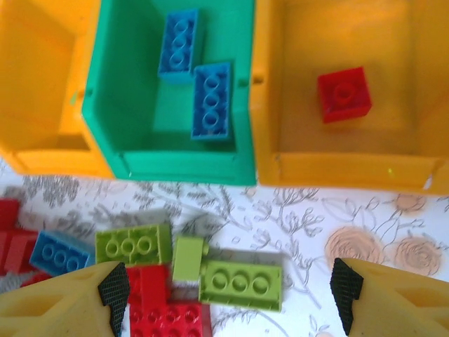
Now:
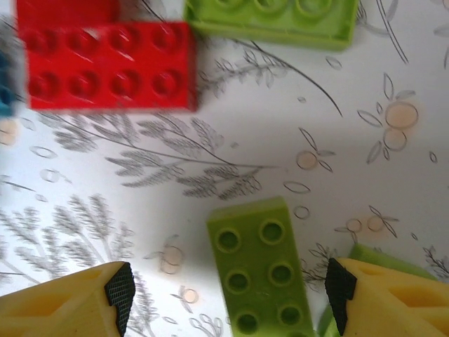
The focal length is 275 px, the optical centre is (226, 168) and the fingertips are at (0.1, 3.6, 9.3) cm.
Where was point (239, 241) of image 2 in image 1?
out of view
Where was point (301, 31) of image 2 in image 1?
[257, 297]
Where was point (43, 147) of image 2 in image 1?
out of view
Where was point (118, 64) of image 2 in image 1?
[169, 327]
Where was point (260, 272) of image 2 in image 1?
out of view
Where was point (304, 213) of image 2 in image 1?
out of view
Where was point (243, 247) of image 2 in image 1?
out of view
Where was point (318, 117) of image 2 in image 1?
out of view
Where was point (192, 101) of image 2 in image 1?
out of view
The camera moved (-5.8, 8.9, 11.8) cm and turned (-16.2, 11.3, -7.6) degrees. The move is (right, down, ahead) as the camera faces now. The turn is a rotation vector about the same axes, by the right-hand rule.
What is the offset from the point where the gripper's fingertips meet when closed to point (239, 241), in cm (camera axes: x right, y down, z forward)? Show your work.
Match in image 1: out of view, so can't triangulate
Estimated depth ≈ 9.9 cm
Right of the camera = (x - centre x) × depth / focal length = (239 - 226) × 9.9 / 275 = 0.5 cm
Down from the camera = (y - centre y) × depth / focal length = (241 - 168) × 9.9 / 275 = 2.6 cm
From the fingertips = (right, down, depth) - fingertips = (0.5, 2.6, 9.9) - (0.1, 3.6, 9.3) = (0.4, -1.0, 0.6) cm
Would the fingertips close on that exact spot? maybe
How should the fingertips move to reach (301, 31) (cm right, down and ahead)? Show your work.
Match in image 1: (257, 297)
Lens distortion: small
With the camera's turn undone = (257, 297) rotated by (16.2, -11.3, 7.6) degrees = (191, 211)
Parallax in y = 211 - 31 = 180 px
Pixels from centre = 211 - 168 = 43 px
Depth = (focal length × move down - pixels from centre × move ahead) / parallax = (275 × 8.9 - 43 × 11.8) / 180 = (2447.5 - 507.4) / 180 = 1940.1 / 180 = 10.8 cm
Right of the camera = (x - centre x) × depth / focal length = (301 - 226) × 10.8 / 275 = 2.9 cm
Down from the camera = (y - centre y) × depth / focal length = (31 - 168) × 10.8 / 275 = -5.4 cm
From the fingertips = (right, down, depth) - fingertips = (2.9, -5.4, 10.8) - (0.1, 3.6, 9.3) = (2.8, -9.0, 1.5) cm
Would the fingertips close on that exact spot? no
